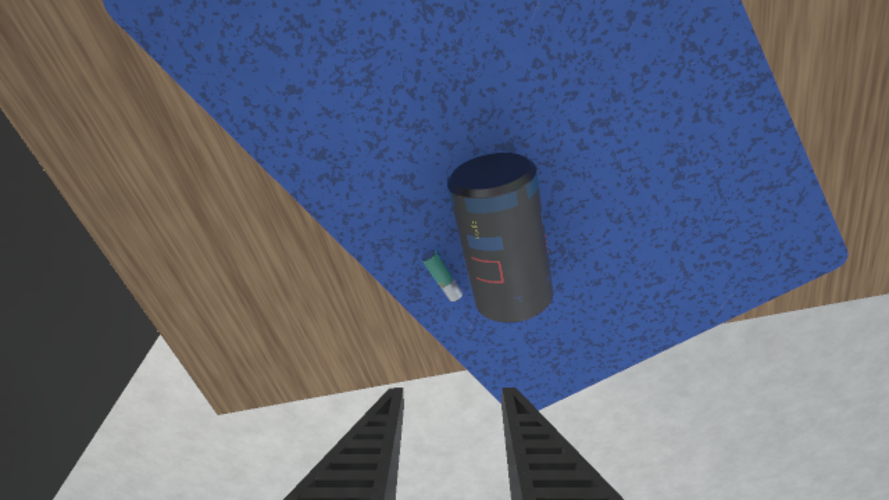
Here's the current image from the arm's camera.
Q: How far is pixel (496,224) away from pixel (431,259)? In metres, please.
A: 0.096
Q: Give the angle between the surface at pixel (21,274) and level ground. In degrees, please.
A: 90
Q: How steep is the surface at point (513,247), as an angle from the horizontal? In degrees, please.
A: 11
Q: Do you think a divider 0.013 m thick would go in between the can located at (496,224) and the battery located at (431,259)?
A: Yes.
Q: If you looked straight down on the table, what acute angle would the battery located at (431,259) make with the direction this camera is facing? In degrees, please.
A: 29
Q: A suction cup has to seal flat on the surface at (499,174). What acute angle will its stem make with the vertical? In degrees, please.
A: 90
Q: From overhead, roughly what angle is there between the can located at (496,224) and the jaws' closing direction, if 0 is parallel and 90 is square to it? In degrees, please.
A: 78
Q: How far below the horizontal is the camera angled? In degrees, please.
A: 57
